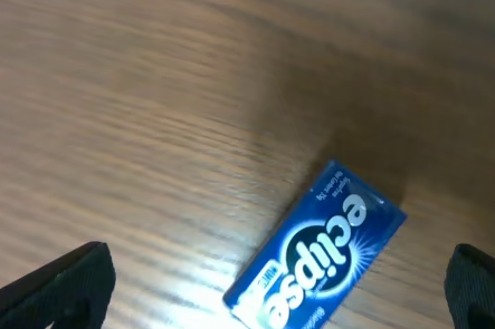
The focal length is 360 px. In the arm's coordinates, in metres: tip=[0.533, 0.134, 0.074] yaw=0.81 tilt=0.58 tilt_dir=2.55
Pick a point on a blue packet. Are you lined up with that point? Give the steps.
Blue packet: pixel (297, 280)
Spot straight below the gripper: (288, 231)
Gap right in the picture ≈ 0.004 m
Gap up in the picture ≈ -0.020 m
Picture right, in the arm's axes = (cos(yaw), sin(yaw)) = (cos(0.81), sin(0.81)) = (0.689, 0.724)
Picture up, in the arm's axes = (-sin(yaw), cos(yaw)) = (-0.724, 0.689)
Move = gap right · picture right + gap up · picture up = 0.004 · (0.689, 0.724) + (-0.020) · (-0.724, 0.689) = (0.017, -0.011) m
New position = tip + move = (0.533, 0.134) + (0.017, -0.011) = (0.550, 0.123) m
Length of the move = √(0.017² + (-0.011)²) = 0.02025 m
Lined up (within 0.02 m)? 0.02025 ≥ 0.02, so no
